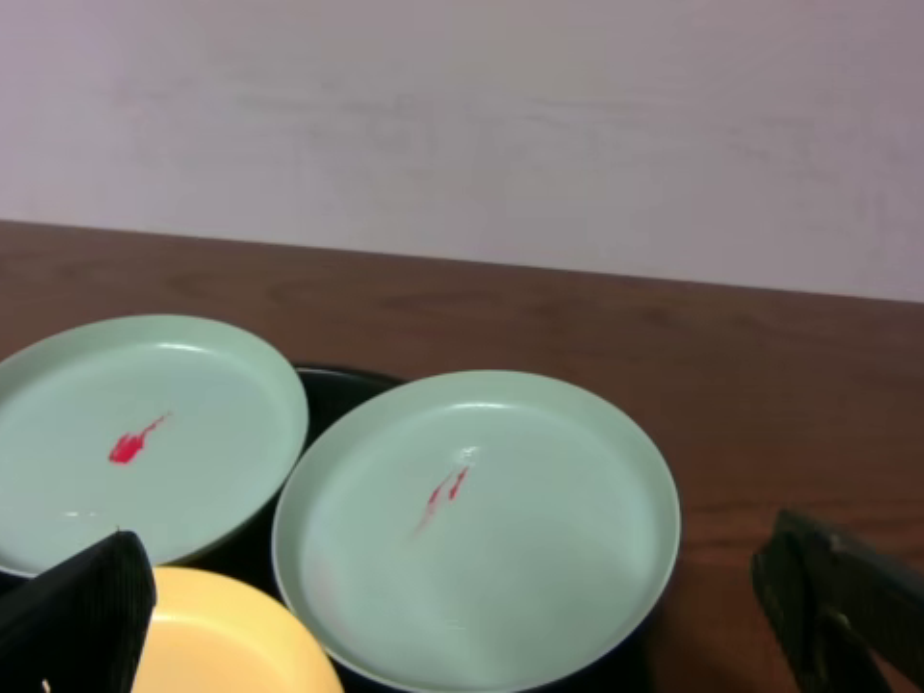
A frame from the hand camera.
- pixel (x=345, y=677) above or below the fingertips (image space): below
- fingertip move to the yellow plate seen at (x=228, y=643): 9 centimetres to the left; 14 centimetres down; 11 centimetres forward
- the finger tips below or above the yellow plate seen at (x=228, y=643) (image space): above
